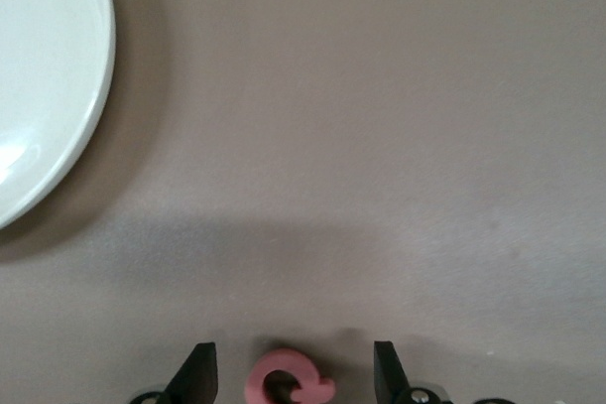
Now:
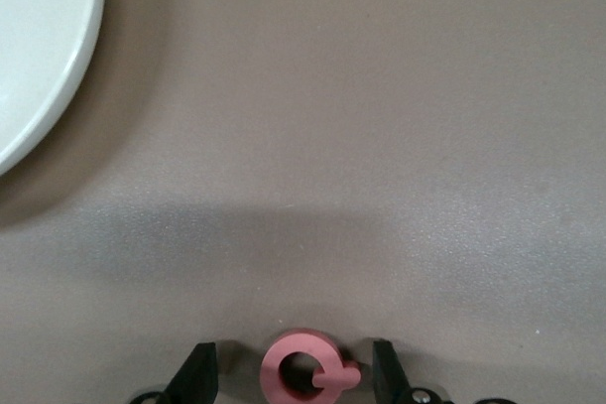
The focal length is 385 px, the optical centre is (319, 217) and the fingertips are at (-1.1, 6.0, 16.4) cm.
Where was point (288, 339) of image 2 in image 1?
[271, 358]
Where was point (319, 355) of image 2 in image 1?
[298, 373]
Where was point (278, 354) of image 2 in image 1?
[262, 371]
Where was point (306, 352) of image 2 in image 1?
[286, 370]
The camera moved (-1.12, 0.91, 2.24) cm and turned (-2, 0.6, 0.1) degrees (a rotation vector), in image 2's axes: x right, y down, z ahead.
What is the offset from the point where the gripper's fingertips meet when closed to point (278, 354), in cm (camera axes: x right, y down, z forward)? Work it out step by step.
In image 1: (262, 371)
Lens distortion: small
Corrected for the turn = (262, 371) rotated by (2, -0.6, -0.1) degrees = (259, 356)
Parallax in x = 259 − 278 = -19 px
Pixels from centre = 259 − 319 = -60 px
Depth = (focal length × move right − pixels from centre × move ahead) / parallax = (385 × (-1.12) − (-60) × 2.24) / (-19) = (-431.2 − (-134.4)) / (-19) = -296.8 / (-19) = 15.6 cm
Right of the camera = (x − centre x) × depth / focal length = (278 − 319) × 15.6 / 385 = -1.7 cm
Down from the camera = (y − centre y) × depth / focal length = (354 − 217) × 15.6 / 385 = 5.6 cm
From the fingertips = (right, down, depth) − fingertips = (-1.7, 5.6, 15.6) − (-1.1, 6.0, 16.4) = (-0.6, -0.4, -0.8) cm
Is that point where the fingertips would close? yes
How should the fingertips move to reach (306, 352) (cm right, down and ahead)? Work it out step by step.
In image 1: (286, 370)
Lens distortion: small
Corrected for the turn = (286, 370) rotated by (2, -0.6, -0.1) degrees = (283, 355)
Parallax in x = 283 − 306 = -23 px
Pixels from centre = 283 − 319 = -36 px
Depth = (focal length × move right − pixels from centre × move ahead) / parallax = (385 × (-1.12) − (-36) × 2.24) / (-23) = (-431.2 − (-80.64)) / (-23) = -350.56 / (-23) = 15.2 cm
Right of the camera = (x − centre x) × depth / focal length = (306 − 319) × 15.2 / 385 = -0.5 cm
Down from the camera = (y − centre y) × depth / focal length = (352 − 217) × 15.2 / 385 = 5.3 cm
From the fingertips = (right, down, depth) − fingertips = (-0.5, 5.3, 15.2) − (-1.1, 6.0, 16.4) = (0.6, -0.7, -1.2) cm
Is that point where the fingertips would close? yes
